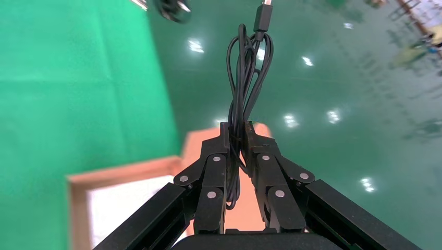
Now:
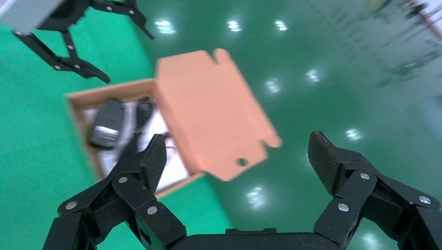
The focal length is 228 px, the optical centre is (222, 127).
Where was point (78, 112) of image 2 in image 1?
[75, 194]
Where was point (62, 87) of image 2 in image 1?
[64, 155]
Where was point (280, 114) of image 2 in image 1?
hidden
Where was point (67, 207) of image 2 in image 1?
on the gripper
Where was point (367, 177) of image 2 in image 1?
on the gripper
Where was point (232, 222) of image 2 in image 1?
out of view
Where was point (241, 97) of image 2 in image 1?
hidden
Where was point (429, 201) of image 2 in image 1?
on the gripper
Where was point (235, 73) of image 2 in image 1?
hidden
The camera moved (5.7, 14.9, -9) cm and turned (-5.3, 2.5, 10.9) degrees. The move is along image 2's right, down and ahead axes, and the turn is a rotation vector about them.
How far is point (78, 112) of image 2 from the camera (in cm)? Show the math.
Same point in image 1: (75, 194)
Lens distortion: small
Corrected for the turn = (75, 194) rotated by (5.3, -2.5, -10.9) degrees = (79, 201)
Shift in y = 201 - 112 = 89 px
Pixels from centre = 201 - 127 = 74 px
Depth = (focal length · move down - pixels from centre · move ahead) / shift = (228 · 14.9 - 74 · (-9)) / 89 = (3397.2 - (-666)) / 89 = 4063.2 / 89 = 45.7 cm
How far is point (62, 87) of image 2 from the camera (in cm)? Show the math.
Same point in image 1: (64, 155)
Lens distortion: small
Corrected for the turn = (64, 155) rotated by (5.3, -2.5, -10.9) degrees = (58, 165)
Shift in y = 165 - 87 = 78 px
Pixels from centre = 165 - 127 = 38 px
Depth = (focal length · move down - pixels from centre · move ahead) / shift = (228 · 14.9 - 38 · (-9)) / 78 = (3397.2 - (-342)) / 78 = 3739.2 / 78 = 47.9 cm
